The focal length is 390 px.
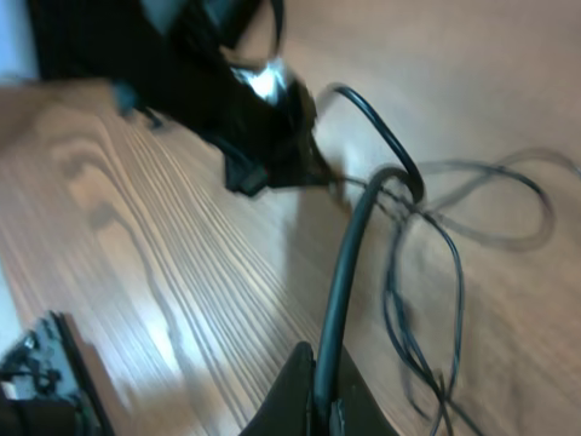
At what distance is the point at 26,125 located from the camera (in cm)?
73.0

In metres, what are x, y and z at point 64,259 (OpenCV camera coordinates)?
(-0.303, 0.056, 0.552)

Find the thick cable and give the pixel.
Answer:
(350, 273)

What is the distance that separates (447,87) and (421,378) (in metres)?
0.310

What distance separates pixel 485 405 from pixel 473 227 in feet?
0.501

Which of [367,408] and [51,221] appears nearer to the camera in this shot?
[367,408]

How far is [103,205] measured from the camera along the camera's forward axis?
567mm

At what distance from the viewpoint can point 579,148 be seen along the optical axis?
347 mm

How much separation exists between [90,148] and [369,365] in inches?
21.02

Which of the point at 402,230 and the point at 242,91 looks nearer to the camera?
the point at 242,91

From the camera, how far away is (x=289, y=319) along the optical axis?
1.287ft

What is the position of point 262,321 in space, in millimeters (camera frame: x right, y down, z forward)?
(-28, 105, 403)

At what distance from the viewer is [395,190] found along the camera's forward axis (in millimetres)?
403

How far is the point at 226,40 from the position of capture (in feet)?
0.902

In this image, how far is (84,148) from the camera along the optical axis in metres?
0.640

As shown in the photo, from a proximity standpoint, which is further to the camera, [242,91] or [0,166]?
[0,166]

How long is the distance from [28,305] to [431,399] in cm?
51.5

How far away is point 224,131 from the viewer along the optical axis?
299 millimetres
